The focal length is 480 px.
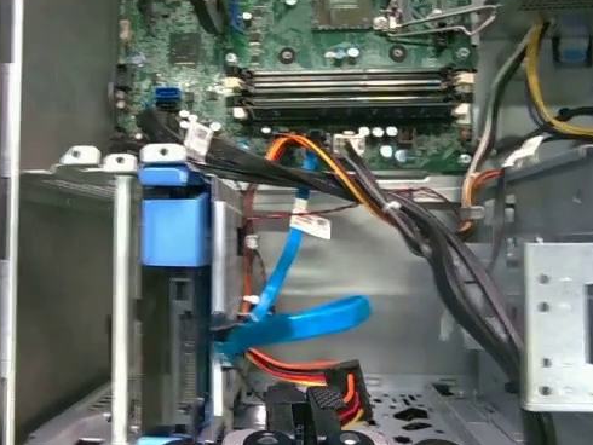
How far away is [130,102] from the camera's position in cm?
33.0

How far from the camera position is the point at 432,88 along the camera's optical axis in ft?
1.034

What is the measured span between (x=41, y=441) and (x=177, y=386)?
63 mm

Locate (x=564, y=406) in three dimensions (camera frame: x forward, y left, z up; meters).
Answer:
(0.176, -0.096, -0.066)

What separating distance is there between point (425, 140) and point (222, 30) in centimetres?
15.3

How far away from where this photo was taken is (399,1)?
0.325 meters

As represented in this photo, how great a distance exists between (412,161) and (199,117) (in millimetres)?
148

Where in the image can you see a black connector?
(340, 383)

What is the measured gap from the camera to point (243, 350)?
209 mm

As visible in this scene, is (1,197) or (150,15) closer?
(1,197)

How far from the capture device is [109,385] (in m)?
0.277

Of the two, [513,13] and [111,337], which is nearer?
[513,13]

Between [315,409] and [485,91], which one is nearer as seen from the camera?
[315,409]

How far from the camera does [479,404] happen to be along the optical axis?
0.306m

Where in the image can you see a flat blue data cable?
(303, 319)

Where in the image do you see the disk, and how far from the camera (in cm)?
(177, 328), 18.9 cm

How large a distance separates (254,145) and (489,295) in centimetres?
17.7

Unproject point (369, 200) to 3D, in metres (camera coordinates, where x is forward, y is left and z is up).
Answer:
(0.270, -0.040, 0.012)

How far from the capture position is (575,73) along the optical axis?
33.7cm

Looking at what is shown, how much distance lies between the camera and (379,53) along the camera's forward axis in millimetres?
329
